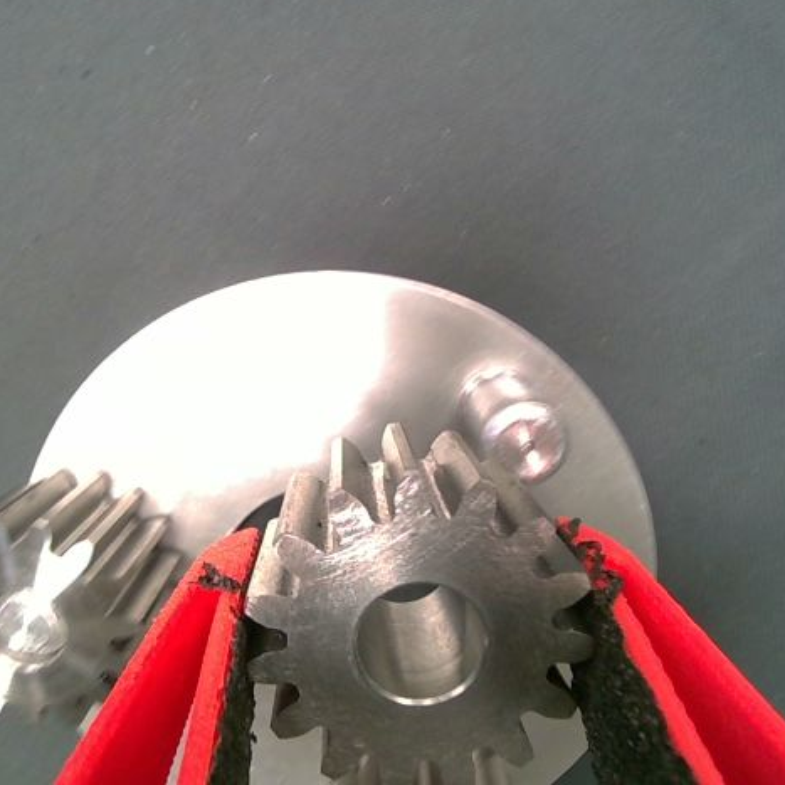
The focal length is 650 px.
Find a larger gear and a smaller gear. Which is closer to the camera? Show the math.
Larger gear: pixel (447, 617), depth ≈ 8.3 cm
Smaller gear: pixel (44, 587), depth ≈ 10.9 cm
Compare the depths: 8.3 < 10.9
Closer to the camera: larger gear
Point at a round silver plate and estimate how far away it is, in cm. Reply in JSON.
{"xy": [231, 394], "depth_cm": 12.6}
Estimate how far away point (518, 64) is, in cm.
12.0
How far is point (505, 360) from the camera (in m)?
0.126
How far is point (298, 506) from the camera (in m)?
0.085
